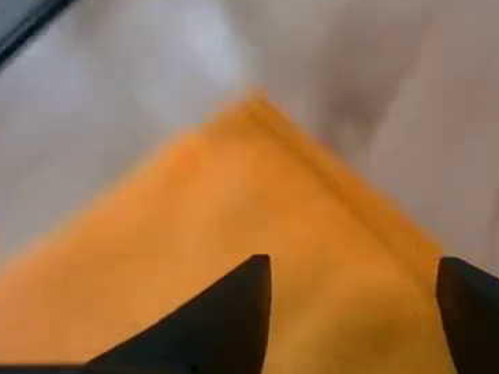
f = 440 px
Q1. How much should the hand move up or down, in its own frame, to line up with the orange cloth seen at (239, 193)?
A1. 0.6 cm up

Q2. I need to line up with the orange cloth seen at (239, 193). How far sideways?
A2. 3.8 cm to the left

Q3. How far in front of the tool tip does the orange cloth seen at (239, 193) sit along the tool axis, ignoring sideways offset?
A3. 6.1 cm

